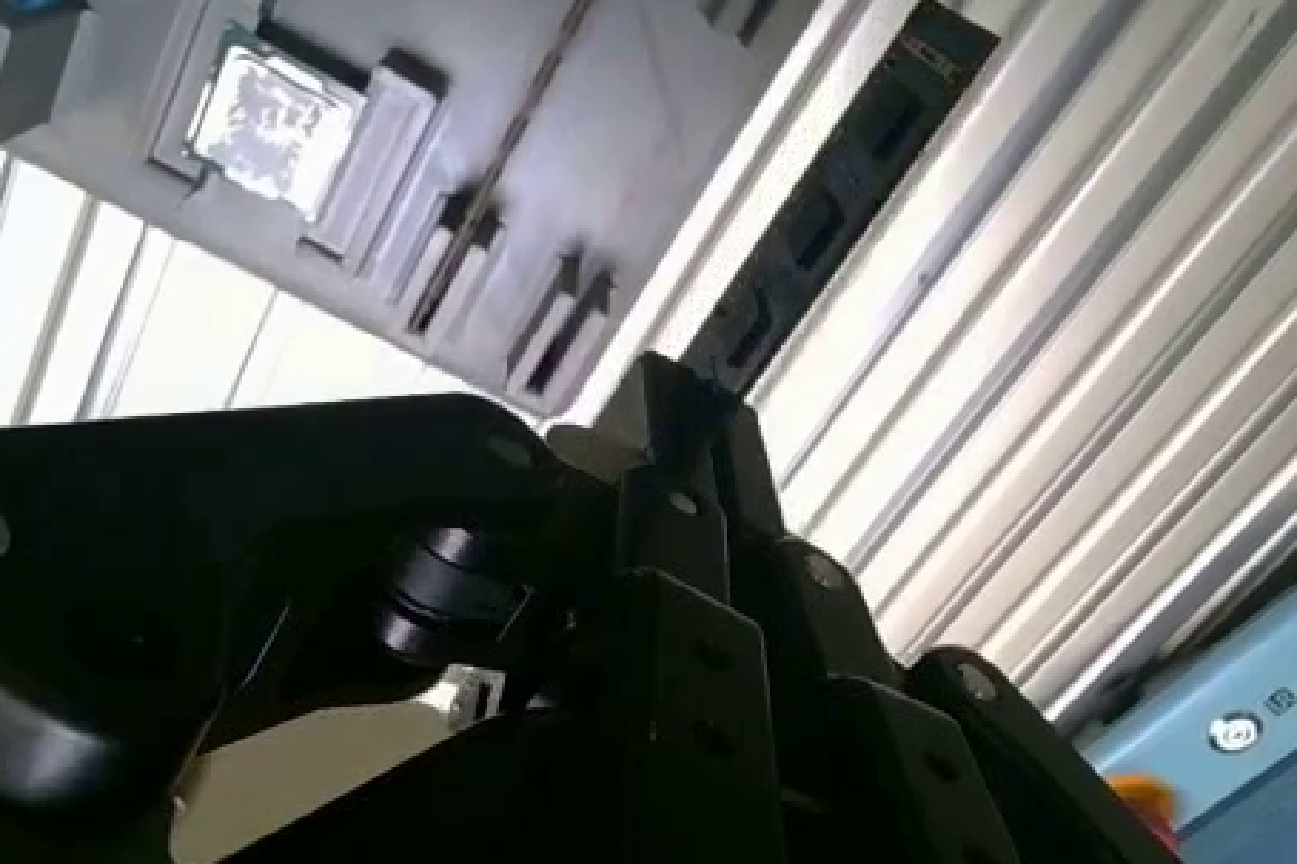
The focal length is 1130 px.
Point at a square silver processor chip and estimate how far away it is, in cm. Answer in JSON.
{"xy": [275, 126], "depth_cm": 28.3}
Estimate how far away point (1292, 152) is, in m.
0.305
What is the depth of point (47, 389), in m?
0.341
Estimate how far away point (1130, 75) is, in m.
0.295
